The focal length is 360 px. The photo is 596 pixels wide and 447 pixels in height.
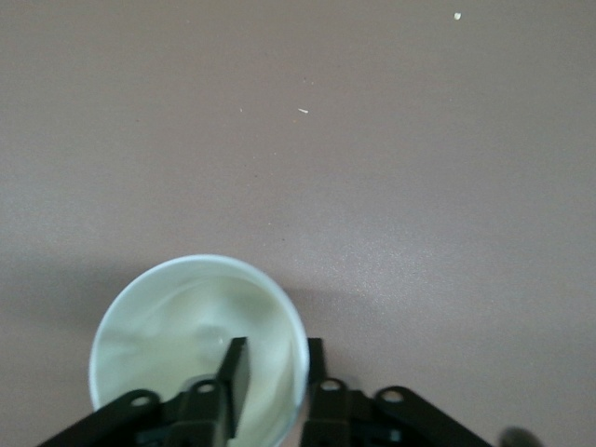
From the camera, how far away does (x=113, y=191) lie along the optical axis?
0.705 feet

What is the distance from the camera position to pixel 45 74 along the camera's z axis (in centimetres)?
22.5

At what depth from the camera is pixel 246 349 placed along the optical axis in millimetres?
151

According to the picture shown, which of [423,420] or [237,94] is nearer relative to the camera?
[423,420]

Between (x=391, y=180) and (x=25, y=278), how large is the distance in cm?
22.3

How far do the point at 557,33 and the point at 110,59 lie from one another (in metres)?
0.30

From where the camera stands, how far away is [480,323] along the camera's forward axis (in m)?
0.21

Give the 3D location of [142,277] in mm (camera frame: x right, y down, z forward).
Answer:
(-64, 21, 146)

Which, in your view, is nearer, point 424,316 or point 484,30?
point 424,316

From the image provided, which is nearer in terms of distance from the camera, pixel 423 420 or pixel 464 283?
pixel 423 420

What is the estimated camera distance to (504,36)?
24.1 centimetres

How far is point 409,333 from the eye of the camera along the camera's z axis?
20.7cm

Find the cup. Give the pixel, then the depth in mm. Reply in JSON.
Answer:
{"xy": [178, 336], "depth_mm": 178}

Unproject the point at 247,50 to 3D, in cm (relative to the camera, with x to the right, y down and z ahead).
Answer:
(-3.4, -11.3, 23.3)

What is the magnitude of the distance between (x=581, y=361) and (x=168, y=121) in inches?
11.24

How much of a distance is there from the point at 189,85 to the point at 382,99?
123mm

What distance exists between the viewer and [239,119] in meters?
0.23

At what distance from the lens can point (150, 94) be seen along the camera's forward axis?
22.6 cm
